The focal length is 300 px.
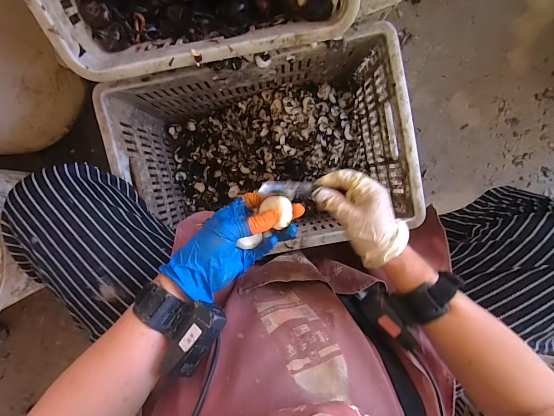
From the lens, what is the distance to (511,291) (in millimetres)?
365

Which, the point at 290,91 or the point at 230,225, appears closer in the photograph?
the point at 230,225

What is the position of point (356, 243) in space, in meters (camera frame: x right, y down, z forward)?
(0.090, 0.040, 0.340)

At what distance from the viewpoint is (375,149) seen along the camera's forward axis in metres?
0.592

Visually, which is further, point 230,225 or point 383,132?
point 383,132

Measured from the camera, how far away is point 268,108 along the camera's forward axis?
0.598m

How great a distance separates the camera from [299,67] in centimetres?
51.7

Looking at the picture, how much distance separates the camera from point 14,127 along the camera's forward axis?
1.871 ft

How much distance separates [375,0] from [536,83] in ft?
1.898

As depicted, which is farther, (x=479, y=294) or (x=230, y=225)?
(x=479, y=294)

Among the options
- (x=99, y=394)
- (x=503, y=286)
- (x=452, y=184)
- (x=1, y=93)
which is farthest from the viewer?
(x=452, y=184)

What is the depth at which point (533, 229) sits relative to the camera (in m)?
0.375

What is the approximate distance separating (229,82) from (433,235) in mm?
418

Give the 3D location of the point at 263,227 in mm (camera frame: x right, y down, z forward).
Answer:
(-15, 21, 328)

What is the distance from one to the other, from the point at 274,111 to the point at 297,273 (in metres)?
0.332

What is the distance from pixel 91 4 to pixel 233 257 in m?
0.357

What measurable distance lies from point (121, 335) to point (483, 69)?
89.2 cm

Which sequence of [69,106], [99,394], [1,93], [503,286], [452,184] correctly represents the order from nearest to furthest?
[99,394] → [503,286] → [1,93] → [69,106] → [452,184]

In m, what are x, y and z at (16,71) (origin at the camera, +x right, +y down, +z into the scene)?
(-0.435, -0.227, 0.504)

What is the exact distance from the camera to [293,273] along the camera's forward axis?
42.3cm

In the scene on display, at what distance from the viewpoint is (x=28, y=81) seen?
21.05 inches

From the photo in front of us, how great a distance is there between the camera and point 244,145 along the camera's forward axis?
646 millimetres

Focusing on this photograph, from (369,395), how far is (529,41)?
877 millimetres
